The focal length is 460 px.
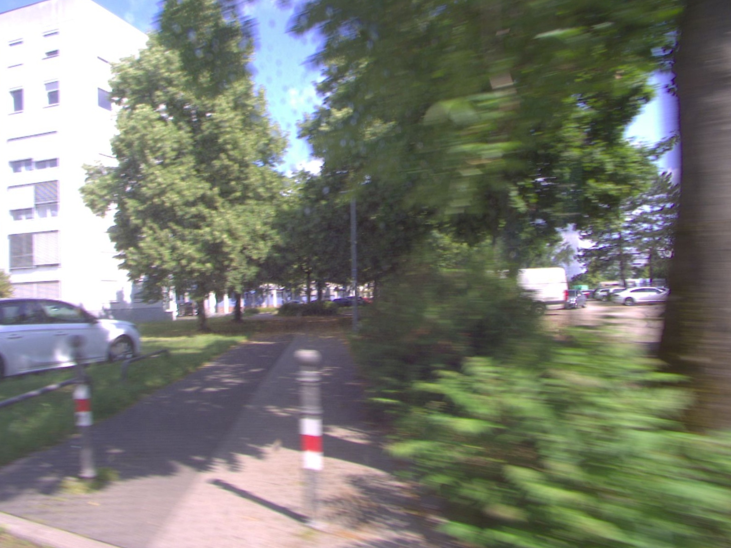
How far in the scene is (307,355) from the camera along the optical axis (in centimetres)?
993

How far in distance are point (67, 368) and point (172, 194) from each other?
29.6ft

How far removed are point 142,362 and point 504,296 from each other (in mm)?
6341

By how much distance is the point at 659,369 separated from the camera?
25.7ft

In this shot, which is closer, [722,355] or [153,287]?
[722,355]

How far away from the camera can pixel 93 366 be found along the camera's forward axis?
7776 mm

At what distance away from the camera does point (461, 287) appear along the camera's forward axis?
17.6ft

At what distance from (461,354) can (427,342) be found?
0.96m

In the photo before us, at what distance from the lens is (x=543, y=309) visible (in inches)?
137

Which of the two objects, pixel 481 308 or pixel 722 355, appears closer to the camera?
pixel 722 355

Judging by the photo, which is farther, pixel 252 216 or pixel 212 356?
pixel 252 216

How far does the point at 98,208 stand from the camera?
16.0 m

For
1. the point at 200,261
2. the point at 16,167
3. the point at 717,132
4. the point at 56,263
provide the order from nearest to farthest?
the point at 717,132 → the point at 200,261 → the point at 56,263 → the point at 16,167

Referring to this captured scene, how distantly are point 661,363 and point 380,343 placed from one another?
6010 mm

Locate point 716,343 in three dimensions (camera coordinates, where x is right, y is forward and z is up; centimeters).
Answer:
(167, 225, -32)

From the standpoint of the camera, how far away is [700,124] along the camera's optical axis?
2.40 meters

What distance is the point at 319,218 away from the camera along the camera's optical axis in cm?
1716

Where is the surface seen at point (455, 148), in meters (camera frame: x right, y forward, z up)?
(0.51, 2.64, 0.69)

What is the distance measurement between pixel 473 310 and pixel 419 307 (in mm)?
548

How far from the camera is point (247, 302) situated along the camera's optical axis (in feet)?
199

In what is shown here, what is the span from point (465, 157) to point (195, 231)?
48.5 ft

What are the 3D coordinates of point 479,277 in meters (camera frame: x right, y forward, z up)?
(1.33, 5.38, -0.04)

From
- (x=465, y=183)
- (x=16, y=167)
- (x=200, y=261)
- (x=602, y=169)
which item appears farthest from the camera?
(x=16, y=167)
